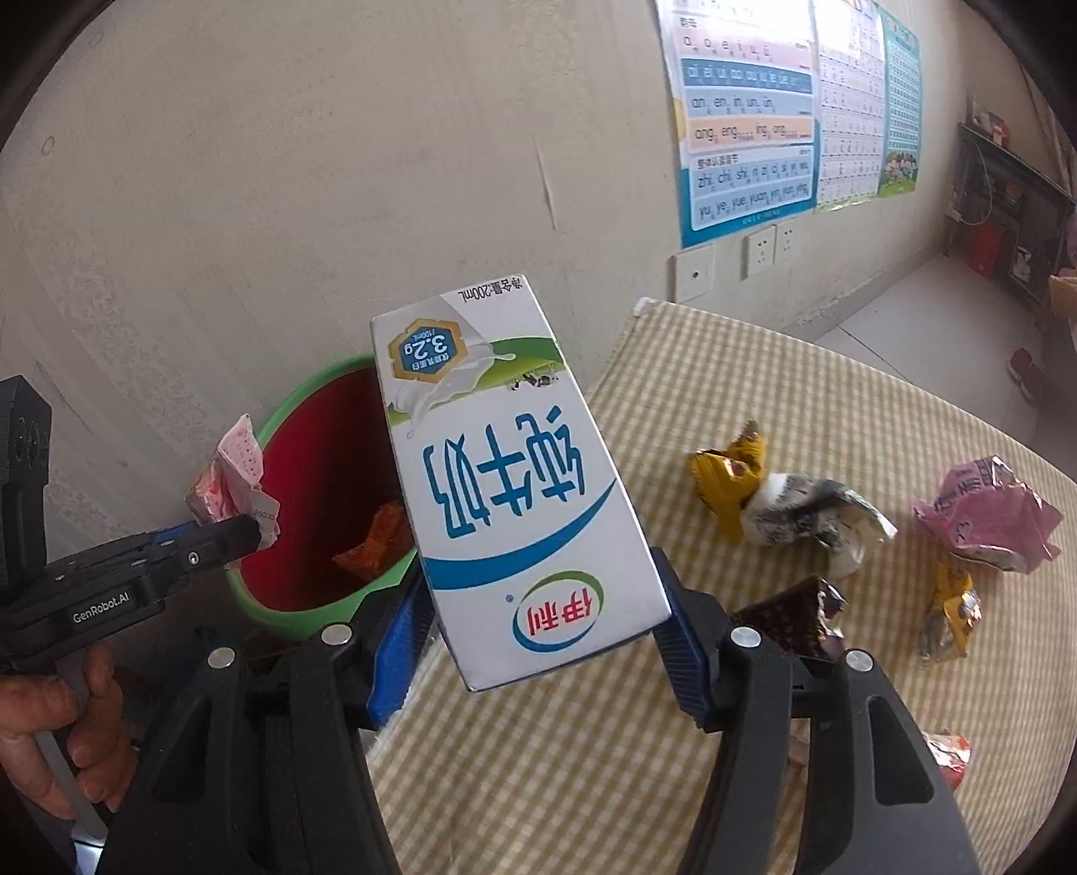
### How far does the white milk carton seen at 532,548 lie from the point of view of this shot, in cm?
Its depth is about 9 cm.

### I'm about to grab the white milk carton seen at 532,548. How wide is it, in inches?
I'd estimate 2 in.

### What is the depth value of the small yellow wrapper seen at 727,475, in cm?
Its depth is about 20 cm.

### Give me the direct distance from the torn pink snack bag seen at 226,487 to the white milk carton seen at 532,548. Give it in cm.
They're about 17 cm apart.

